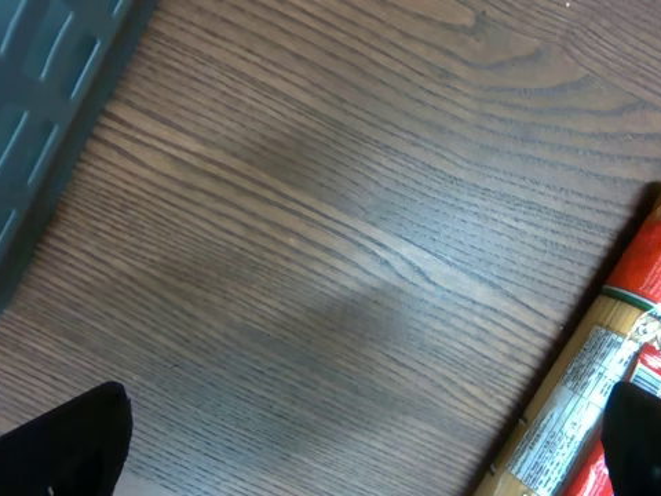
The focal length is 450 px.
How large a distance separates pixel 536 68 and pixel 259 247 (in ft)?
0.554

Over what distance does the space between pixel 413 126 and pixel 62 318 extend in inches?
7.71

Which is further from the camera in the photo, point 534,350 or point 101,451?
point 534,350

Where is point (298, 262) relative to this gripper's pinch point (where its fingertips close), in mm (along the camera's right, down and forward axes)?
(-21, -27, 128)

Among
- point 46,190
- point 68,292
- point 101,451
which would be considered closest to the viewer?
point 101,451

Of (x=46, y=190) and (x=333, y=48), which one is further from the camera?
(x=333, y=48)

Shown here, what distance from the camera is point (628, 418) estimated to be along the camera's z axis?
77 mm

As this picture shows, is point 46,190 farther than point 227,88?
No

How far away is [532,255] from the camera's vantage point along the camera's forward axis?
22.4 cm

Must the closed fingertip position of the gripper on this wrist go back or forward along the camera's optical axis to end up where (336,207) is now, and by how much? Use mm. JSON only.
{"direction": "forward", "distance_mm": 128}

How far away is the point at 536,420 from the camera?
0.668ft

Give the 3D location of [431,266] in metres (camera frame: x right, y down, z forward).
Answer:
(0.051, 0.009, 0.223)

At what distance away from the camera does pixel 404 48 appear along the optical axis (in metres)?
0.224

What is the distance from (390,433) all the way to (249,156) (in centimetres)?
15.5

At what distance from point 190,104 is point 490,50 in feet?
0.503

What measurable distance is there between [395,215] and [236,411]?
12.5 cm

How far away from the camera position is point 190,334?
22.3 centimetres

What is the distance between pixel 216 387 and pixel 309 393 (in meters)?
0.045

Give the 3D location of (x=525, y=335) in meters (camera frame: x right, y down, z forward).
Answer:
(0.100, 0.045, 0.224)

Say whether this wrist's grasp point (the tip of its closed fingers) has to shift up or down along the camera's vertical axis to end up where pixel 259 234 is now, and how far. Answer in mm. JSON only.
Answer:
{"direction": "up", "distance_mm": 40}

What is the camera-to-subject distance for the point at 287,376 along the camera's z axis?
0.732 feet

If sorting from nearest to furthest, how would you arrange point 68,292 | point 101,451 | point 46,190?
1. point 101,451
2. point 46,190
3. point 68,292

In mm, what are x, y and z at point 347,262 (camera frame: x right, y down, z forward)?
(9, 7, 223)

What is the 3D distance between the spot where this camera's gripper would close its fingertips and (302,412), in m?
0.138

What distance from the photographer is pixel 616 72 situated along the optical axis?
8.83 inches

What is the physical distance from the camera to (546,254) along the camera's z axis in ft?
0.734

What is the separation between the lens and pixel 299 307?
22.3 centimetres
